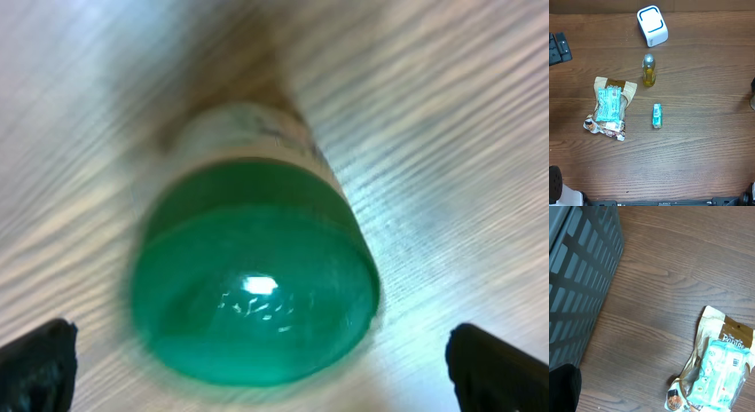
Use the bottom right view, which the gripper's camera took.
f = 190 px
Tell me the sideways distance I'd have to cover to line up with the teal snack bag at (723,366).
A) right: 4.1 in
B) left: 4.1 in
A)
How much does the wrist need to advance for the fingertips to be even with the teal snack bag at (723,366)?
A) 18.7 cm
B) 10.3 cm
A)
